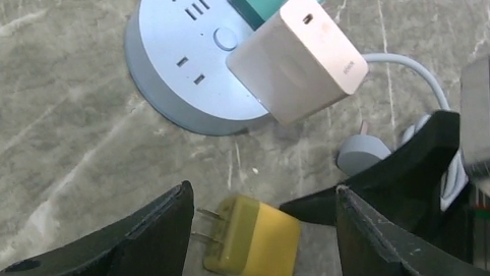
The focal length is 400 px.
Treating the picture as a map oriented with north at the top, which is further south: the yellow plug seen at (254, 246) or the round white power socket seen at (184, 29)?
the yellow plug
Suppose the picture is reflected across a vertical line. Would the grey plug seen at (363, 150) then sit to the left or right of the round white power socket?
left
If a detector's box slid from the round white power socket onto the grey plug seen at (363, 150) by mistake, did it slide right or left?
right
Which of the yellow plug seen at (254, 246) or the grey plug seen at (363, 150) would a wiper moving upward from the image's bottom border reach sooner?
the yellow plug
If rows were numbered upward starting from the bottom edge, which of the grey plug seen at (363, 150) or the round white power socket would be in a lower-numbered row?
the grey plug
